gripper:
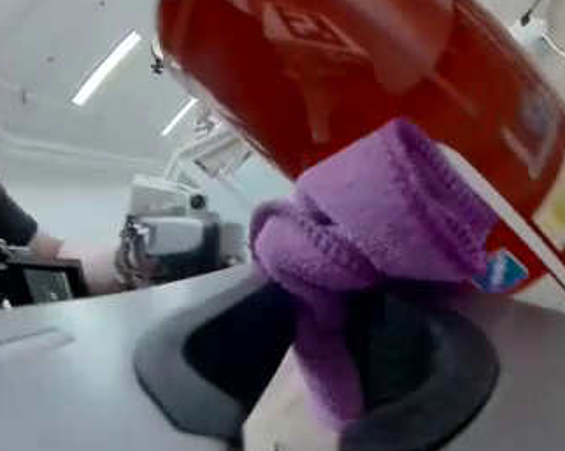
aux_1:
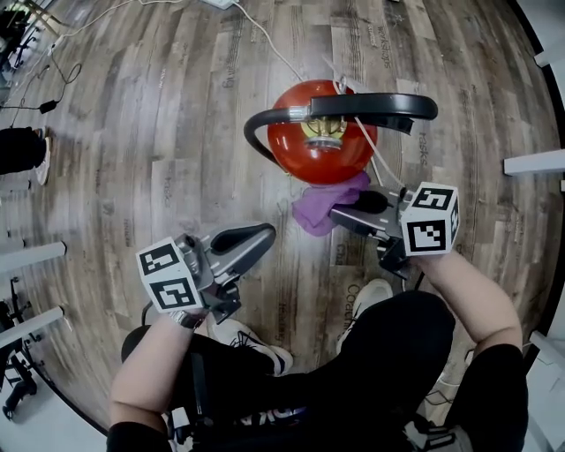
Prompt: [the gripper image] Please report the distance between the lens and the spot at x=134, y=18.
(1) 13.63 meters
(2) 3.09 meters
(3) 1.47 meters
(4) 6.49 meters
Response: (2) 3.09 meters

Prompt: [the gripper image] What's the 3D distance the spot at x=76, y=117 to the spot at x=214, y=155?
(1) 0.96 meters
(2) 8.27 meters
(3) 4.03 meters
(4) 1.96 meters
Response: (3) 4.03 meters

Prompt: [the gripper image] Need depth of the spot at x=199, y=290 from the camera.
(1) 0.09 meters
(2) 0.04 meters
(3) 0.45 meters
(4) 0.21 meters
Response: (1) 0.09 meters

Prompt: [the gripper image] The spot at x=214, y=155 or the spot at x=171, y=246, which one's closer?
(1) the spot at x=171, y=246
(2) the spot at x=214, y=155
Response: (1) the spot at x=171, y=246

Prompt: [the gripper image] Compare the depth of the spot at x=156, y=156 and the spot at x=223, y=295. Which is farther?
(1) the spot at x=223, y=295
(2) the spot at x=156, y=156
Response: (2) the spot at x=156, y=156

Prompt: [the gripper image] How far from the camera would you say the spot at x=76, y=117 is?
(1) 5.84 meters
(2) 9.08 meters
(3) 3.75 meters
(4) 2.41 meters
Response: (3) 3.75 meters

